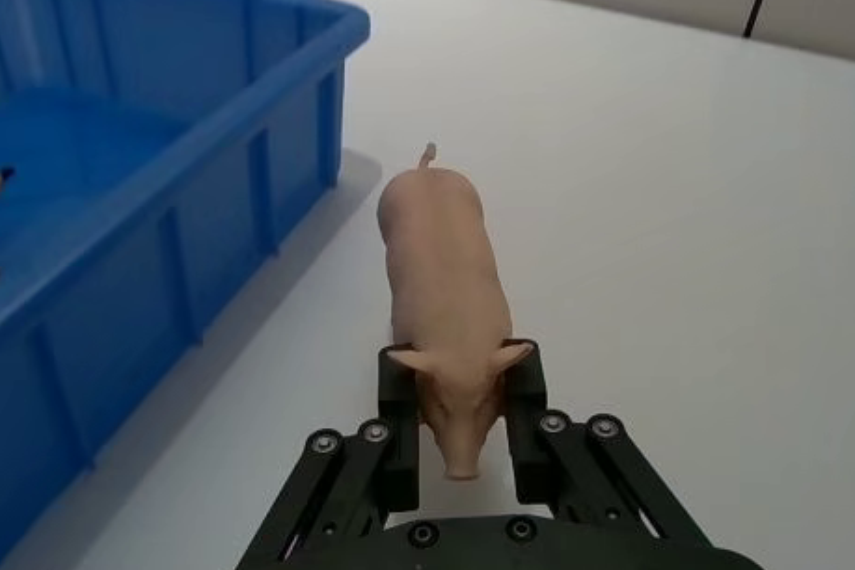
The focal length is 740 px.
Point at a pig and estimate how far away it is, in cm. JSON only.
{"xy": [451, 312], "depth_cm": 17.0}
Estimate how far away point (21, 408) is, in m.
0.16
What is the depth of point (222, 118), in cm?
21.2
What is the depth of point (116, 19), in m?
0.31
